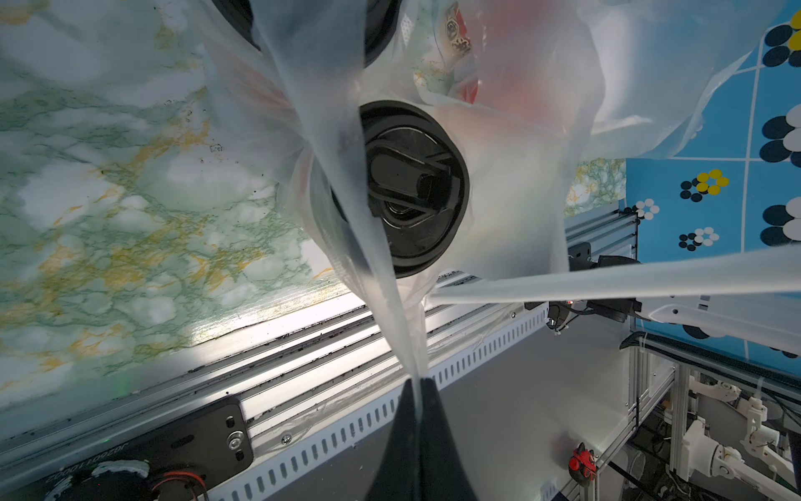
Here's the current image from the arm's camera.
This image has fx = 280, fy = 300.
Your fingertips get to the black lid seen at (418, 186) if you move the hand 0.1 in to the right, 1.7 in up and 3.1 in forward.
